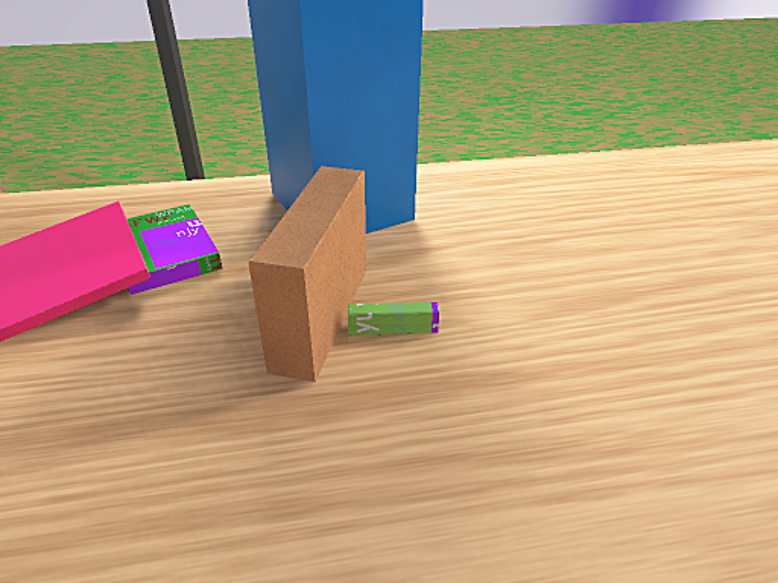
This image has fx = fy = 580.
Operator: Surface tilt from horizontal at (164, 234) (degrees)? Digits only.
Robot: 0
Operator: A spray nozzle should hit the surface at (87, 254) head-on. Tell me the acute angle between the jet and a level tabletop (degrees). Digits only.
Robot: 80
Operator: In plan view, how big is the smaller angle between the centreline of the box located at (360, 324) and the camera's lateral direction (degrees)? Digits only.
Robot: 3
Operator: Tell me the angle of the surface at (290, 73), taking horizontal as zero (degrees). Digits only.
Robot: 90
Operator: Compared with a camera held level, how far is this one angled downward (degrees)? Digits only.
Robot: 37
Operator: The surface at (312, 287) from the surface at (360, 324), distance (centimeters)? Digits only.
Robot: 7.4
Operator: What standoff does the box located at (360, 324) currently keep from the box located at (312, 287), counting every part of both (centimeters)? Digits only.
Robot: 0.5
